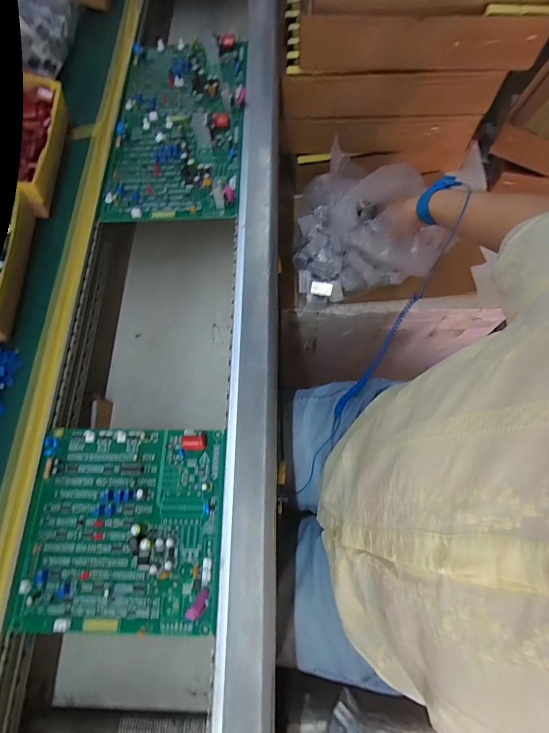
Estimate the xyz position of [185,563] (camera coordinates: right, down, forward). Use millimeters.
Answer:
(-83, 182, 330)

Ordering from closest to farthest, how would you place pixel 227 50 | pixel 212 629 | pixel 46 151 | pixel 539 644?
pixel 539 644, pixel 212 629, pixel 46 151, pixel 227 50

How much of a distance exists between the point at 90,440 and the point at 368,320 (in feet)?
1.662

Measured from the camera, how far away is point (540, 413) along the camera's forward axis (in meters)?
0.209

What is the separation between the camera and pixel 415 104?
0.602 metres

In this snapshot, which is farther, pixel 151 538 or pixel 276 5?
pixel 276 5

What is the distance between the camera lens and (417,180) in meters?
0.599

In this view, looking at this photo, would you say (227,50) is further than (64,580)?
Yes

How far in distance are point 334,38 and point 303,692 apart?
0.991 metres

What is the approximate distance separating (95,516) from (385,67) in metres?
0.755

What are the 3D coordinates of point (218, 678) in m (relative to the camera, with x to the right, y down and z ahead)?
(-0.046, 0.254, 0.291)

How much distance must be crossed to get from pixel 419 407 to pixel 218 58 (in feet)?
1.967

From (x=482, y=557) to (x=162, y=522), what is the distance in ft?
0.880

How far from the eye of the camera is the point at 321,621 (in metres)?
0.437

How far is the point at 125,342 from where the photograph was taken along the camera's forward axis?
513mm

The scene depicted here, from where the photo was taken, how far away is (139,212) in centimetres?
46.4

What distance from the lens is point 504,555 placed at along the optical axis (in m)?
0.205

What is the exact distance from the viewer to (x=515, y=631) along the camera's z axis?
192 millimetres

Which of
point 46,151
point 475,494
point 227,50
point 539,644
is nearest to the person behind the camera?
point 539,644

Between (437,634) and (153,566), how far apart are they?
9.13 inches

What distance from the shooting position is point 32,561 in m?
0.334

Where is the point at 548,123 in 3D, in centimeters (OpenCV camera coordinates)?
(69.0, -61.0, 89.8)

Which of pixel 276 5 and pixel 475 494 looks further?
pixel 276 5
